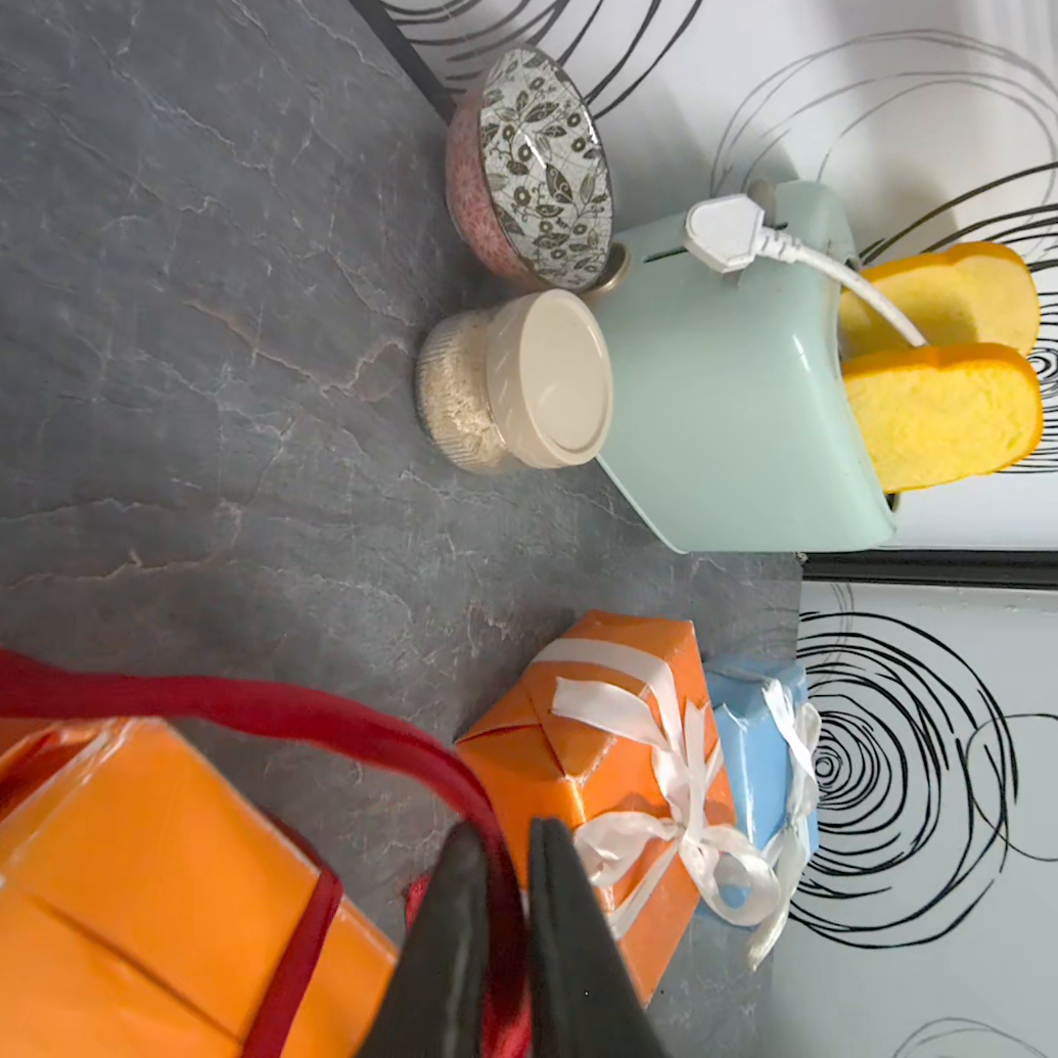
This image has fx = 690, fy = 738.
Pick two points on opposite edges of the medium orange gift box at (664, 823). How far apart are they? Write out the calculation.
Real span ~ 18.4 cm
Edge pixels: (545, 649), (733, 922)
Span in the image = sqrt((733 - 545)**2 + (922 - 649)**2) = 331 px
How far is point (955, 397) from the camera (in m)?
0.360
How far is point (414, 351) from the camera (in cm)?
35.3
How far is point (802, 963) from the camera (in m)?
0.681
